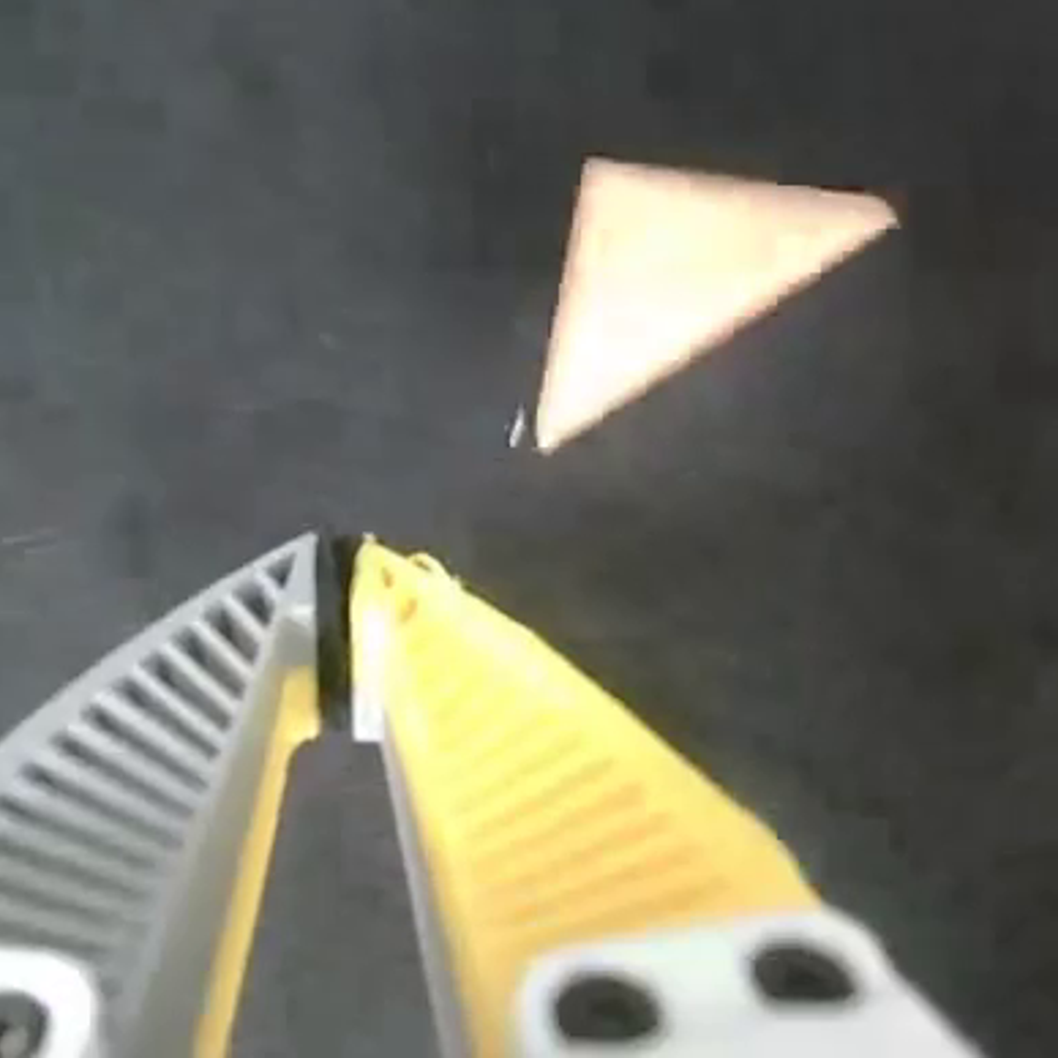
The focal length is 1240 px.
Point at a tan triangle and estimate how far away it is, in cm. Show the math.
Pixel: (688, 282)
Edges: (593, 159), (714, 344)
Span in the image = sqrt((714 - 593)**2 + (344 - 159)**2) = 221 px
Physical span ~ 2.7 cm
Distance from the camera = focal length * physical span / span in the image = 1240 * 2.7 / 221 = 15.1 cm
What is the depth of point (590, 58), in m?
0.13
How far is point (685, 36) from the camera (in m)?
0.13
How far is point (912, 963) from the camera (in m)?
0.19
